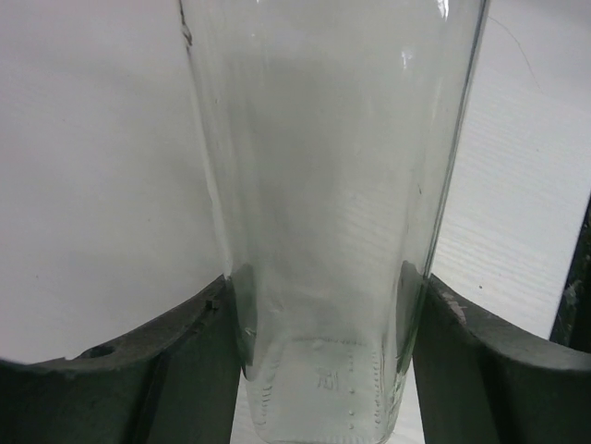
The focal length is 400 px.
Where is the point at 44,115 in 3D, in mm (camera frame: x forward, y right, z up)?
(218, -129, 55)

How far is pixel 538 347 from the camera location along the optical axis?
0.232 feet

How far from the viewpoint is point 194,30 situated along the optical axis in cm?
21.7

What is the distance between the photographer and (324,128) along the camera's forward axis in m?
0.214

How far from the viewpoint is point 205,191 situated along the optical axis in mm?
209

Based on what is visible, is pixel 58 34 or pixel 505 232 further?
pixel 58 34

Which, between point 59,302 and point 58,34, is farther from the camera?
point 58,34

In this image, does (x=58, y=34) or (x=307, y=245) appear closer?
(x=307, y=245)

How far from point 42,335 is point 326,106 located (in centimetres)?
18.1

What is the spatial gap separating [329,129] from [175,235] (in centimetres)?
9.6

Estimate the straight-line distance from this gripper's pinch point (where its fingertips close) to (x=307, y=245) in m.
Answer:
0.056

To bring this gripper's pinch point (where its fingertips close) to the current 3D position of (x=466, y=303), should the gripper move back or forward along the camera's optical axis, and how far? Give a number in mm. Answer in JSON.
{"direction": "back", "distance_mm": 49}

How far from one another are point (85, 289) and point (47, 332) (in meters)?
0.026

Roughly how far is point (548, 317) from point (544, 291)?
0.52 inches

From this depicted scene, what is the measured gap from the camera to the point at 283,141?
214 millimetres

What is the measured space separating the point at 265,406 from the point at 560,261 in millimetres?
169

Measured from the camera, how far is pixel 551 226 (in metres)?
0.201

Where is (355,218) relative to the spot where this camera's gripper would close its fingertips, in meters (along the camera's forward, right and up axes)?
(0.059, 0.019, 0.021)

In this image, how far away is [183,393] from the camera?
0.076 metres

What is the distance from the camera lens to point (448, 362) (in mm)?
88

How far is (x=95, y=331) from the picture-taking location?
0.201 m

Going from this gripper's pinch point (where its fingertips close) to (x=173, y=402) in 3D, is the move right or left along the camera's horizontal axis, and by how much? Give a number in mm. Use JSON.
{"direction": "left", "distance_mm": 34}

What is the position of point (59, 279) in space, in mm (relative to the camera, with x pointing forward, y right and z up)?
(205, -115, -28)

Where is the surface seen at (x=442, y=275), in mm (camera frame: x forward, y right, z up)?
(199, 76, -27)

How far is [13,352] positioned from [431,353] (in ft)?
0.648
